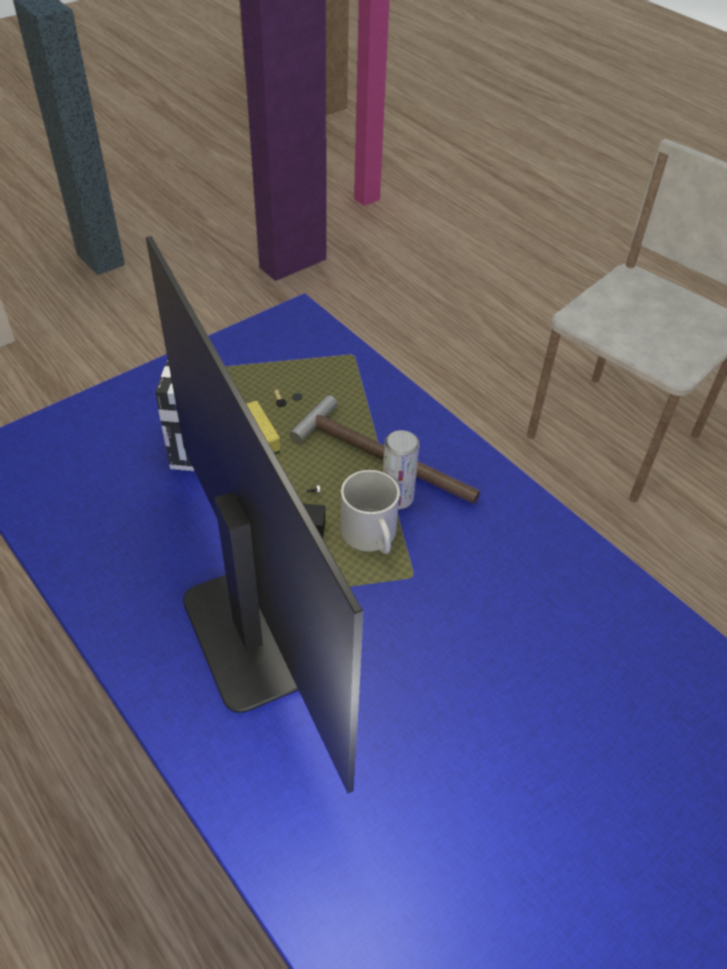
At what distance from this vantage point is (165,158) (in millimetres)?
3894

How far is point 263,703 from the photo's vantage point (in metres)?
1.162

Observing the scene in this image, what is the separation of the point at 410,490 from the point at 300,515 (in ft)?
1.992

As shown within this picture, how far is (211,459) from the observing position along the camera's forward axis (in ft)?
3.724

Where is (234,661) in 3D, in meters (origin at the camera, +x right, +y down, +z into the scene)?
(-0.178, 0.245, 1.198)

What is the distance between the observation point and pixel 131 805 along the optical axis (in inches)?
77.18

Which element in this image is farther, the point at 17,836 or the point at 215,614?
the point at 17,836

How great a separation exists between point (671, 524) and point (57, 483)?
5.951 feet

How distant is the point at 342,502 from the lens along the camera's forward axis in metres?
1.308

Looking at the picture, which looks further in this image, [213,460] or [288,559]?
[213,460]

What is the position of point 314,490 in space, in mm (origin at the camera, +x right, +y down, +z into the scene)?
(-79, 10, 1413)

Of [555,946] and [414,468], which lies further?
[414,468]

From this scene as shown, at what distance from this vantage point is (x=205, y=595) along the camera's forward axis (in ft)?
4.165

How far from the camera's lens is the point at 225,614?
49.17 inches

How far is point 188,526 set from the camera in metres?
1.368

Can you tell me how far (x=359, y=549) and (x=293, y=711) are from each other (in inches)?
11.25

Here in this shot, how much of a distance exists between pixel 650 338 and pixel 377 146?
1645mm
